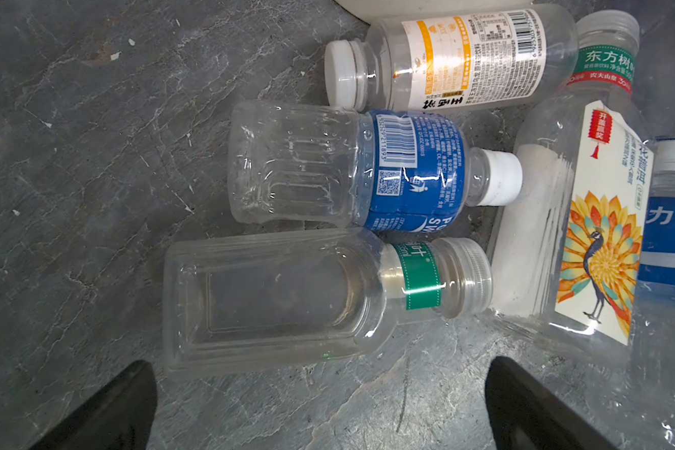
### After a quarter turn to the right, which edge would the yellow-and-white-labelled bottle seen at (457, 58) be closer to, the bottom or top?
Bottom.

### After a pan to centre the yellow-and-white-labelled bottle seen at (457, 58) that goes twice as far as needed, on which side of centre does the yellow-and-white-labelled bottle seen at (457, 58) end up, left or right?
Left.

